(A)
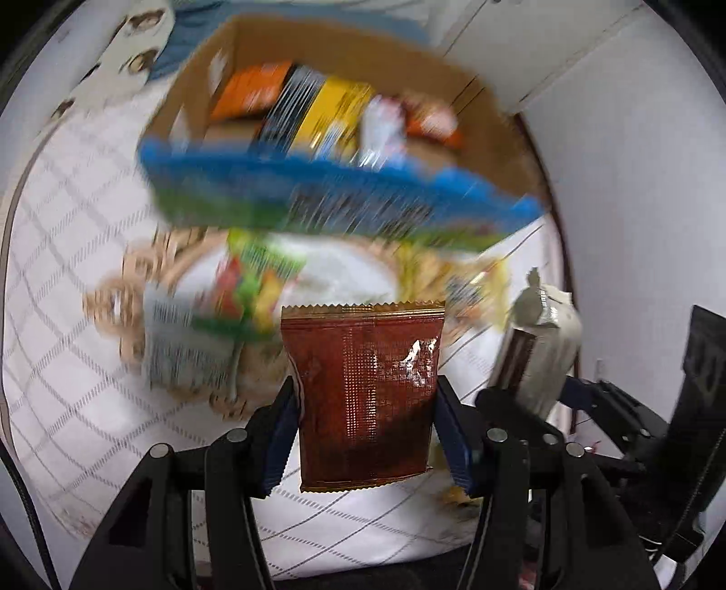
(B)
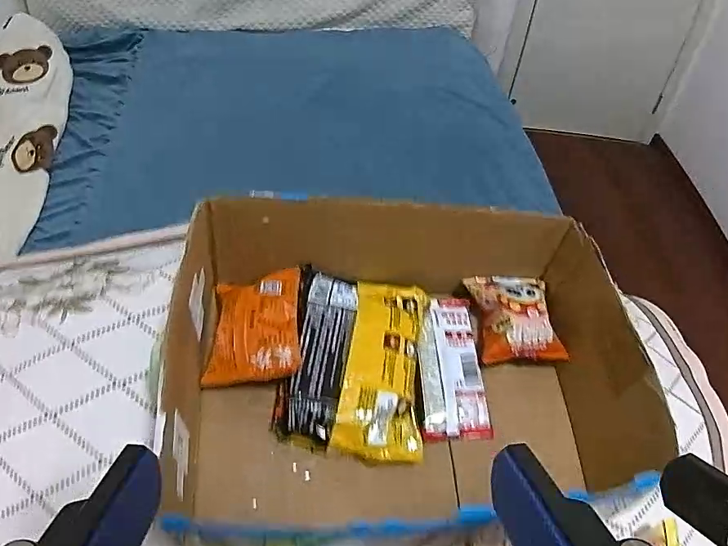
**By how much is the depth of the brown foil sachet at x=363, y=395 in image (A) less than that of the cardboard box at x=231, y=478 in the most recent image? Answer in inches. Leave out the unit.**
9

